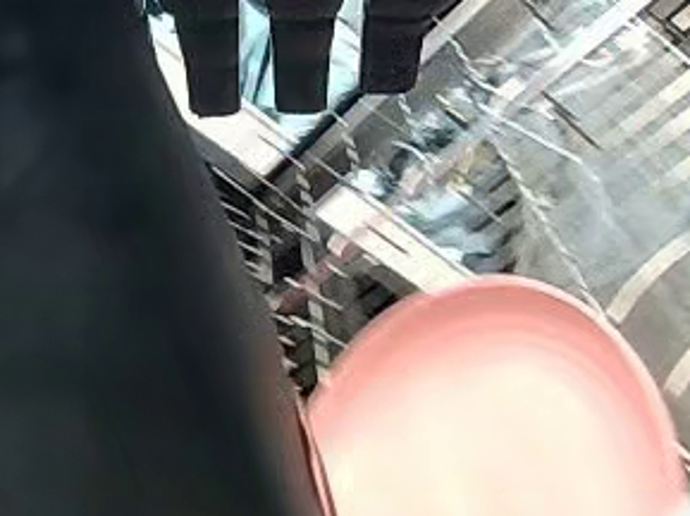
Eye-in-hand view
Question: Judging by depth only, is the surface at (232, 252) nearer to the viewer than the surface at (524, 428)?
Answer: yes

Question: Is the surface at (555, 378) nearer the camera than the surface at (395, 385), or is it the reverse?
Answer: surface at (555, 378)

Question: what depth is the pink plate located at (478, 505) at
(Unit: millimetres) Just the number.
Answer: 312

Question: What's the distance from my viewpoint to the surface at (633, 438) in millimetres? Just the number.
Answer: 270

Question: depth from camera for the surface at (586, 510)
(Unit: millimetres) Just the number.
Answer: 276

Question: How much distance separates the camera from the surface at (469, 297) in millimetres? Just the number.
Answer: 331

